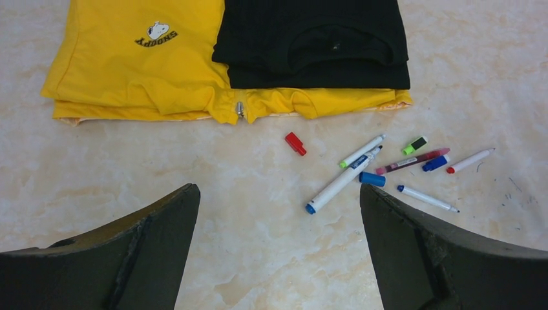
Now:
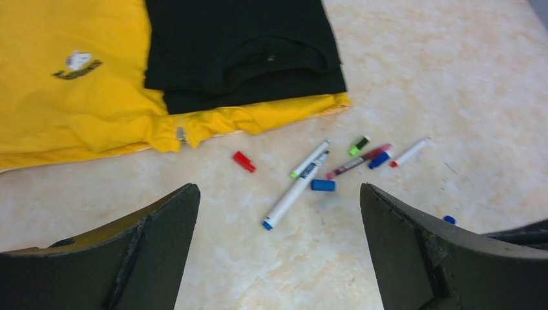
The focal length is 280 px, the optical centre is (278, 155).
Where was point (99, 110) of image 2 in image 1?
[170, 77]
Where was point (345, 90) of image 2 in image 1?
[408, 87]
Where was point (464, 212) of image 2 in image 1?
[527, 234]
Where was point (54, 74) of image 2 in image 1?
[136, 41]
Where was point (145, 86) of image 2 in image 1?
[212, 59]
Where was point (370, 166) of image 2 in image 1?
[424, 168]
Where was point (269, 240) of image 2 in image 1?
[311, 224]
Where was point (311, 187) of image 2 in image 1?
[359, 179]
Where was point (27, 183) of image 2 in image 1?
[101, 134]
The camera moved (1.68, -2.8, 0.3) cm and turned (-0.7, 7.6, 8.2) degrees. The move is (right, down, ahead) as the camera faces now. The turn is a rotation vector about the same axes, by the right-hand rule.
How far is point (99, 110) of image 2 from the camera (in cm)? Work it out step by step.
Same point in image 1: (170, 77)
Lens distortion: small
With the camera's turn undone = (170, 77) rotated by (0.7, -7.6, -8.2) degrees = (113, 88)
Shift in y = 88 - 110 = -22 px
Pixels from centre = 88 - 155 = -67 px
Depth = (focal length × move down - pixels from centre × move ahead) / shift = (280 × (-2.8) - (-67) × 0.3) / (-22) = (-784 - (-20.1)) / (-22) = -763.9 / (-22) = 34.7 cm
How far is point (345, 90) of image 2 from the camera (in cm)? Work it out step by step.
Same point in image 1: (408, 87)
Lens distortion: small
With the camera's turn undone = (408, 87) rotated by (0.7, -7.6, -8.2) degrees = (355, 72)
Shift in y = 72 - 90 = -18 px
Pixels from centre = 72 - 155 = -83 px
Depth = (focal length × move down - pixels from centre × move ahead) / shift = (280 × (-2.8) - (-83) × 0.3) / (-18) = (-784 - (-24.9)) / (-18) = -759.1 / (-18) = 42.2 cm
